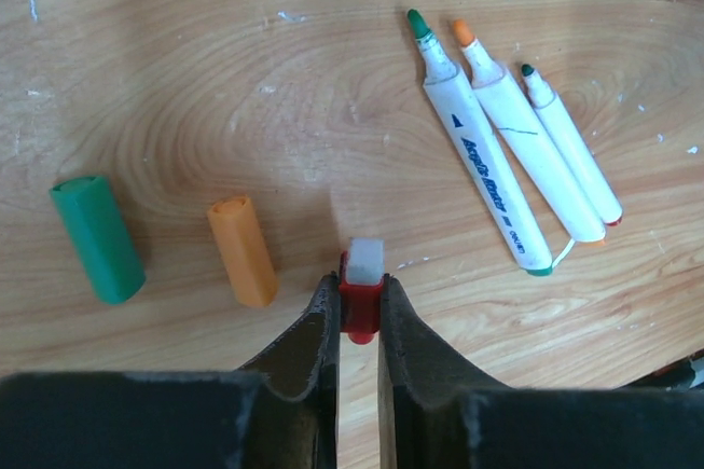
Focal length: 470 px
Operator: What's the overall length of the green cap at (81, 195)? (in millimeters) No need to be exact. Digits only.
Robot: 32
Operator: What's the depth of the green cap at (81, 195) in this frame? (in millimeters) No need to be exact. Digits only.
Robot: 107
